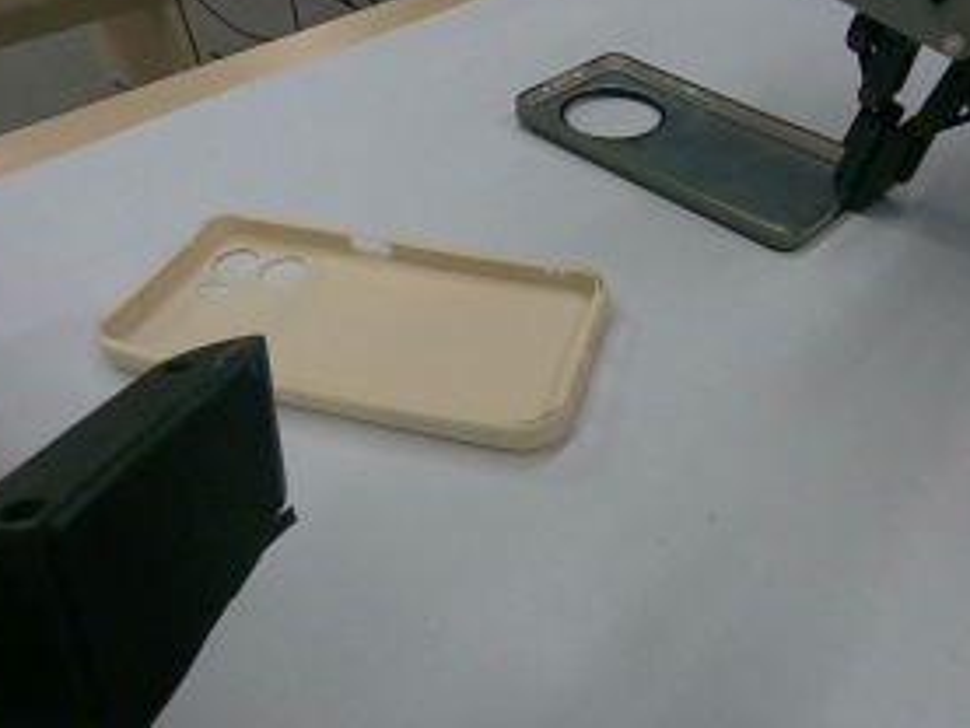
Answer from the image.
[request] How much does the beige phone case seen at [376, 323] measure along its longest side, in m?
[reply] 0.17 m.
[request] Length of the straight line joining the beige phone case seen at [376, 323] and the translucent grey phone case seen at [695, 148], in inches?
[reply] 7 in.
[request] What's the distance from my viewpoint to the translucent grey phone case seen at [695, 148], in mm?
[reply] 364 mm.
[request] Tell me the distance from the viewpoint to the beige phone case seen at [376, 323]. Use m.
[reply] 0.28 m.
